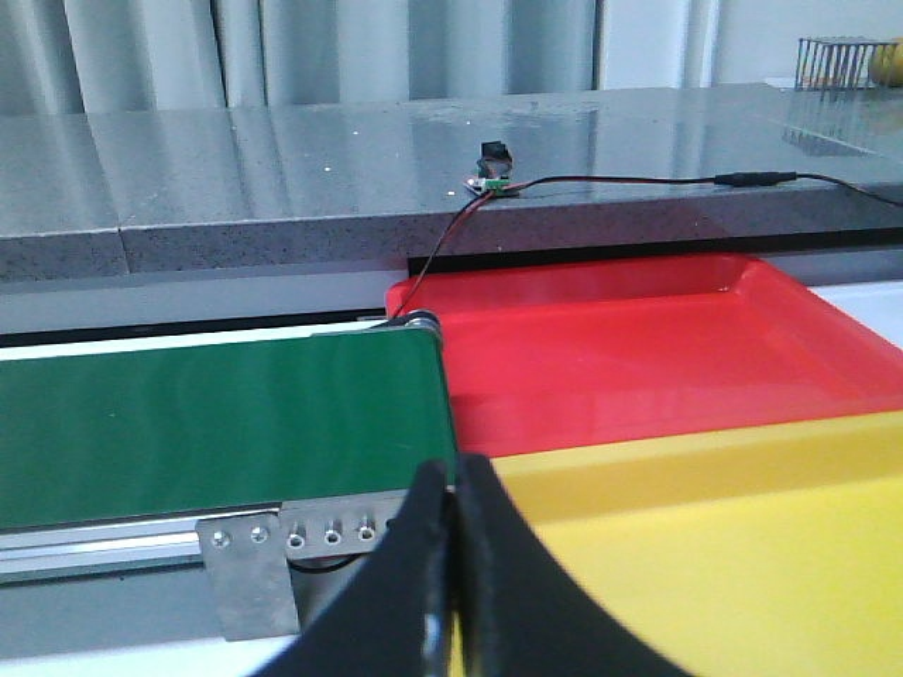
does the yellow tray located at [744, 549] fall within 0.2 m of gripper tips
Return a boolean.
False
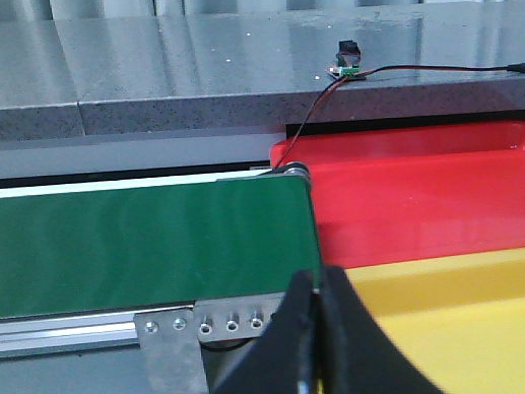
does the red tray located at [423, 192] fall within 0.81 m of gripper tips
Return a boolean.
True
